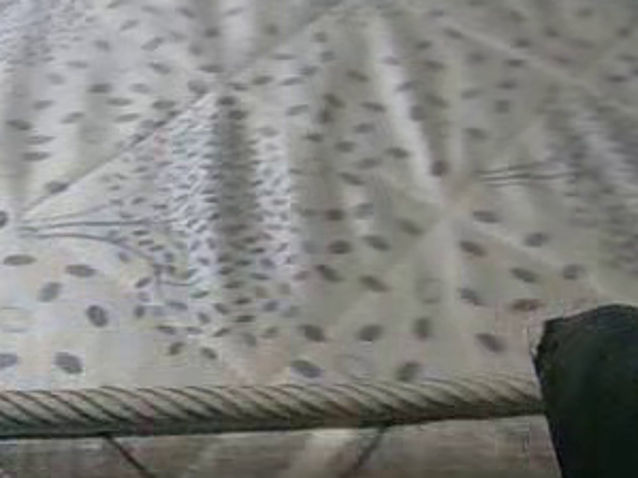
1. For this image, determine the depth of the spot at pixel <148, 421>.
The camera is 21.9cm from the spot at pixel <148, 421>.
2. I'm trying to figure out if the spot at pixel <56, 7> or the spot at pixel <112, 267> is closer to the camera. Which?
The spot at pixel <112, 267> sits closer.
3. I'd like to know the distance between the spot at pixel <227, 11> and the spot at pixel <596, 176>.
I'd say 15.7cm.
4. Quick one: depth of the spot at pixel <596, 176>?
Somewhere near 32.7cm.
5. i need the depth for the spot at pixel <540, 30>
Roughly 39.3cm.
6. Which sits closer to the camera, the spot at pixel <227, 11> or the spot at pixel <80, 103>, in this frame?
The spot at pixel <80, 103> is closest.
